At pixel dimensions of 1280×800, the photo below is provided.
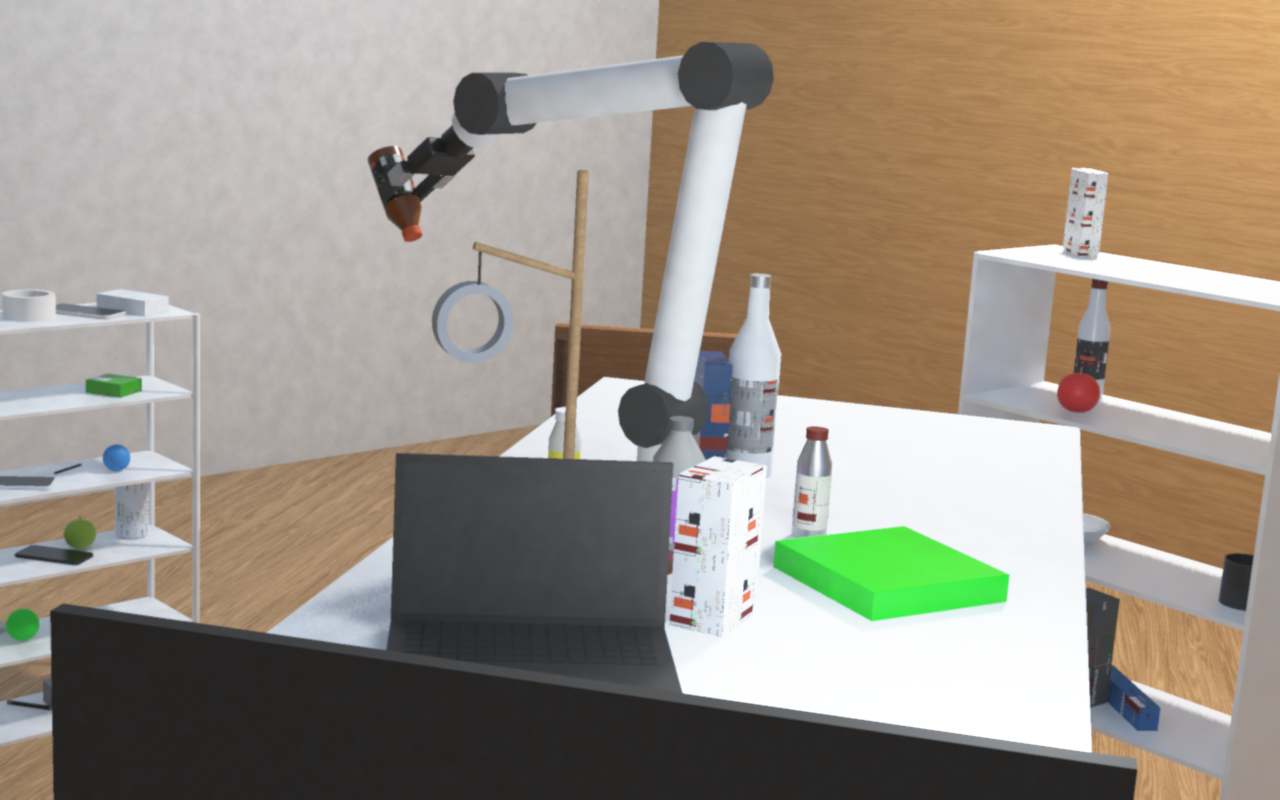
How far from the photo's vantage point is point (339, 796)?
1442 mm

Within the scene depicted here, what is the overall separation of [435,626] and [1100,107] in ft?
12.410

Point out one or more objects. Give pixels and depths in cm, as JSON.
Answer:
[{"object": "box", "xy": [890, 572], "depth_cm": 209.3}, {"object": "laptop", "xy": [534, 565], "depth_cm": 191.3}]

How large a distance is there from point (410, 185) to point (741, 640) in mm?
1083

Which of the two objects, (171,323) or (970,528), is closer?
(970,528)

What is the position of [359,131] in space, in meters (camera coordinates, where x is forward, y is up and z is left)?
(5.681, 0.870, 0.908)

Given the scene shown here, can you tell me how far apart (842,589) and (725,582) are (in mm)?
203

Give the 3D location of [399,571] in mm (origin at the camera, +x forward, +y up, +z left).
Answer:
(1901, -186, 261)

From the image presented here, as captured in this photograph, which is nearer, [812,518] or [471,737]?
[471,737]

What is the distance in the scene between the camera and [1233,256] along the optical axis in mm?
4893

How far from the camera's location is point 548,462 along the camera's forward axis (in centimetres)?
190.0

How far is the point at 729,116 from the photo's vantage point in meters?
2.313

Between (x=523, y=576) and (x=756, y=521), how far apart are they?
0.275 meters

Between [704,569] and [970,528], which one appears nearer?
[704,569]

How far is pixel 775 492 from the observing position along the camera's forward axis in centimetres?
254.6

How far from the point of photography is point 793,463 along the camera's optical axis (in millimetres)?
2715

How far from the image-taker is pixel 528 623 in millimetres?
1920

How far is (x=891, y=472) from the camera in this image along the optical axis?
269.6cm
